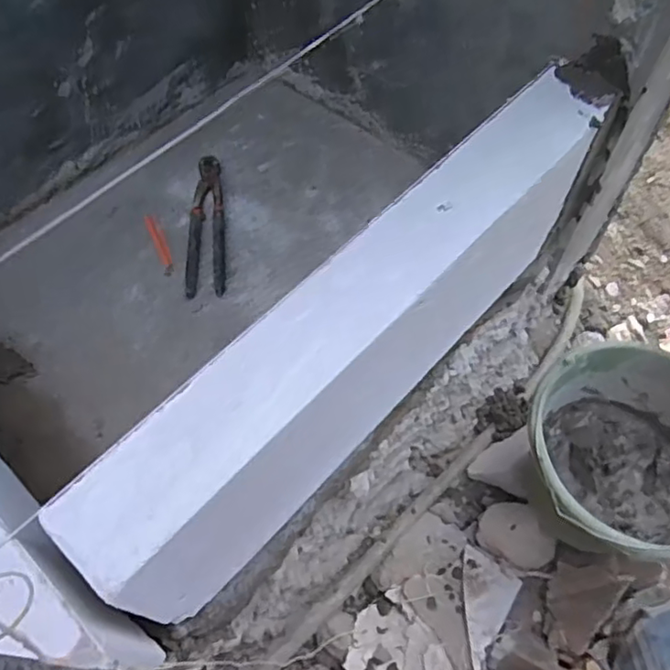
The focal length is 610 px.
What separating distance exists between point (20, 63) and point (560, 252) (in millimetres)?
668

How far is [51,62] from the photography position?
70.2 cm

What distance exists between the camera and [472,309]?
644 mm

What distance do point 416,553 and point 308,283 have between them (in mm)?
461

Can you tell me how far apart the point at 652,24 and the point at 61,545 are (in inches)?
23.79

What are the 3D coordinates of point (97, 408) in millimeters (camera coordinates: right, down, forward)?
(-257, 80, 660)

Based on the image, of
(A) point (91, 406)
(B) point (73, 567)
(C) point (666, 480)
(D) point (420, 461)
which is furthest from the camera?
(D) point (420, 461)

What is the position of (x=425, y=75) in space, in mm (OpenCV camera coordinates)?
(106, -305, 715)

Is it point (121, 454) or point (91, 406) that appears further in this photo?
point (91, 406)

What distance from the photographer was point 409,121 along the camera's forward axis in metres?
0.770

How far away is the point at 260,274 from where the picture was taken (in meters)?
0.747

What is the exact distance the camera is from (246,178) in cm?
82.6

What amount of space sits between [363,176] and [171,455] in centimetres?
52.0

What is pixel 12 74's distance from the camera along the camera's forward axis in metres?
0.679

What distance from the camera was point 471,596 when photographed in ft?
2.519

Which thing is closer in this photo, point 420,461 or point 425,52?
point 425,52

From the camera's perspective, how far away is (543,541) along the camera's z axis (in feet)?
2.530

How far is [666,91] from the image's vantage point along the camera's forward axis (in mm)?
633

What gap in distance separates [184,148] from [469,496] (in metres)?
0.628

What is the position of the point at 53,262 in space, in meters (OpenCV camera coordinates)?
(-0.355, -0.092, 0.768)

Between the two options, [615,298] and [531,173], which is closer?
[531,173]

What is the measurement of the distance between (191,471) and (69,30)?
22.28 inches

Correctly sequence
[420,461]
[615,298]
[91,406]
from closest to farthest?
[91,406], [420,461], [615,298]
